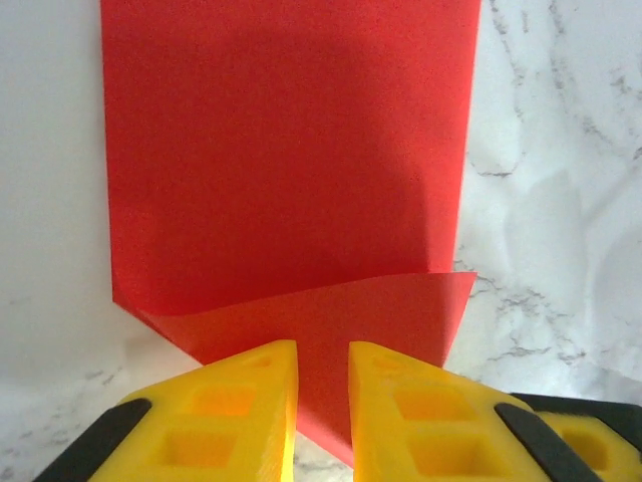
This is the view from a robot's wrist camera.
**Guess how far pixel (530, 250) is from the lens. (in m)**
Approximately 0.154 m.

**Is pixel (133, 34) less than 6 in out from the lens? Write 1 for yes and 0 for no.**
1

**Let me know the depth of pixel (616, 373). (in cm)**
Roughly 22.5 cm.

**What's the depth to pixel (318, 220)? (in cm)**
Roughly 9.7 cm from the viewpoint.

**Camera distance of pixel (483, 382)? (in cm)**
That's 14.9 cm.

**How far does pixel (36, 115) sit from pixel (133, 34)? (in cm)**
Straight line: 2.2 cm.

